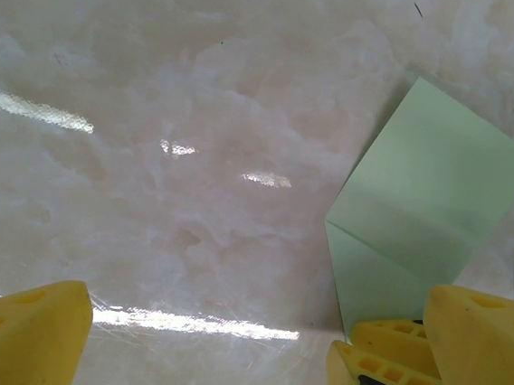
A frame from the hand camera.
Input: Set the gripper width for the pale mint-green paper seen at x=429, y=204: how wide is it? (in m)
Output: 0.153 metres
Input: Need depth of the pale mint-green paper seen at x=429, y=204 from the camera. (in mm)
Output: 225 millimetres
